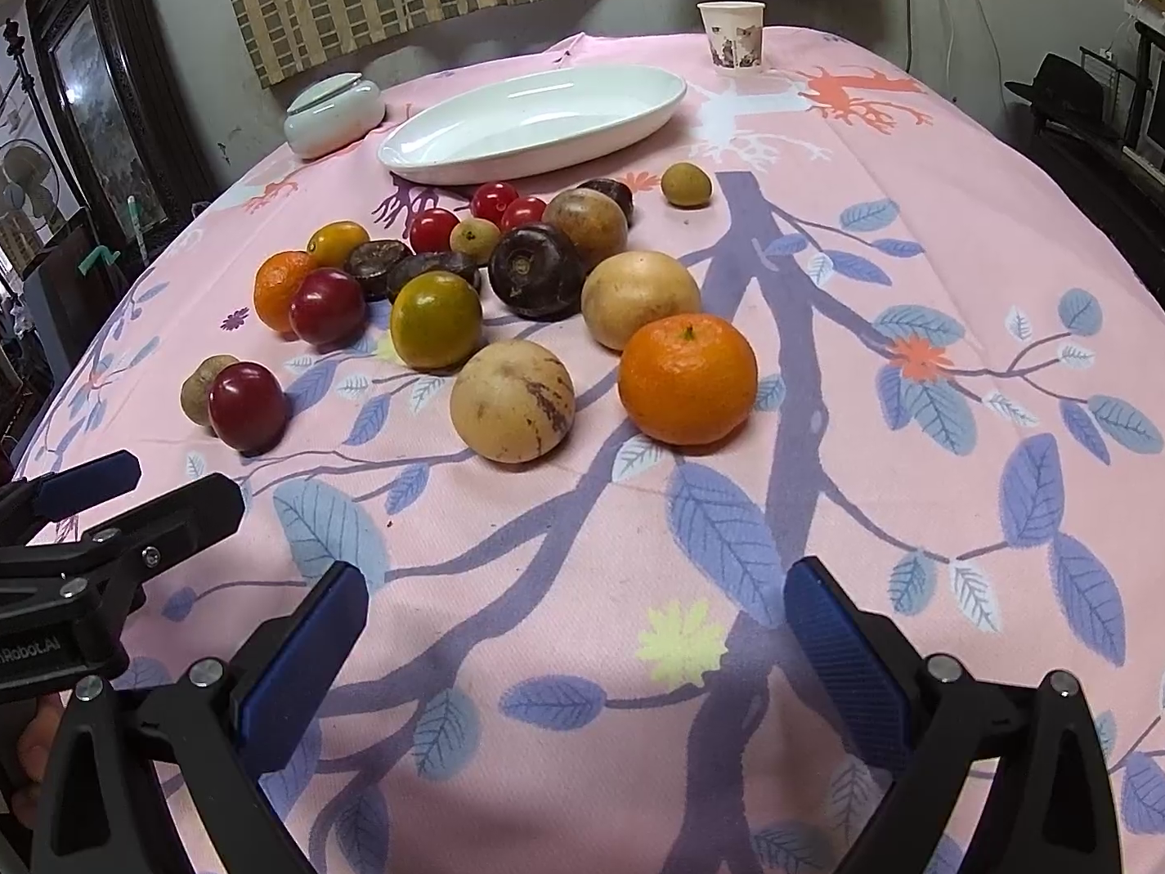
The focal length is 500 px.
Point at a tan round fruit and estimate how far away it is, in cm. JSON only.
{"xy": [513, 397], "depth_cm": 14.9}
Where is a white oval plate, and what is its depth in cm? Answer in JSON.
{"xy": [550, 120], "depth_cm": 38.0}
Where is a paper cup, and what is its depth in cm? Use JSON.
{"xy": [732, 24], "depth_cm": 37.1}
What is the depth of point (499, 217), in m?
0.262
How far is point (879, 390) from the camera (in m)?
0.156
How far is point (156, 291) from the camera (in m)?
0.360
